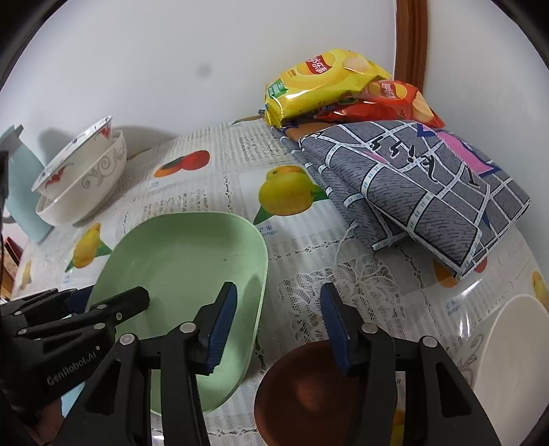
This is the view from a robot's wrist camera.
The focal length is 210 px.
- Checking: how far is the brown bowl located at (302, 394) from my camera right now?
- 88 millimeters from the camera.
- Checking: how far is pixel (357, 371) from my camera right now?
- 58 millimeters from the camera.
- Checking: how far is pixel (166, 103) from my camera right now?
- 288 millimeters from the camera.
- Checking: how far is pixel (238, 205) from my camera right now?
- 197 millimeters from the camera.
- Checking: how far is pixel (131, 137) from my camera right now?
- 304 millimeters from the camera.
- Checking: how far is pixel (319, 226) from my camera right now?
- 176 millimeters from the camera.
